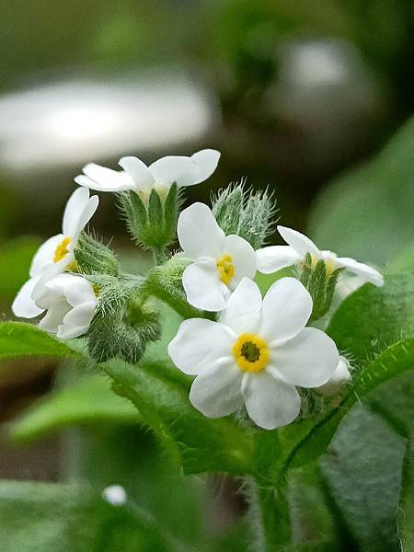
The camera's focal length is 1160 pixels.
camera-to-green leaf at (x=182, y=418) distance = 62 millimetres
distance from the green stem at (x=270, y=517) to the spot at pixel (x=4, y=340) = 17 millimetres
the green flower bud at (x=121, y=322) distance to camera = 56 millimetres
